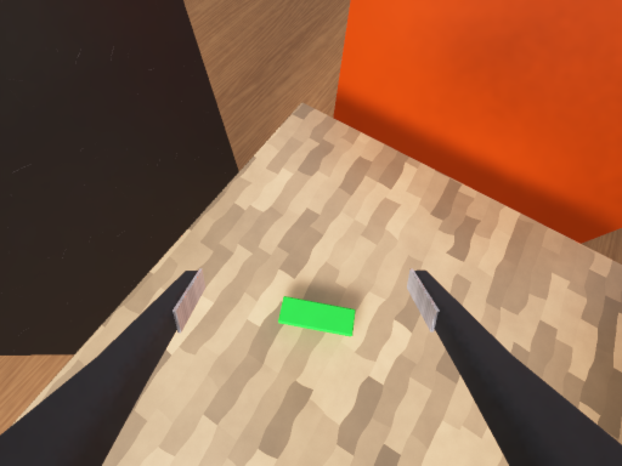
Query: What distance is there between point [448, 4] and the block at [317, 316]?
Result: 530mm
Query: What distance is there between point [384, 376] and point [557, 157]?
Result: 539mm
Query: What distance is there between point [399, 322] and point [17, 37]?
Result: 631mm
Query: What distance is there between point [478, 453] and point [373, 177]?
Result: 402mm
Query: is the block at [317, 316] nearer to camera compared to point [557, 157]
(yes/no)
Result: yes
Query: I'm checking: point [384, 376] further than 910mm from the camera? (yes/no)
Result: no
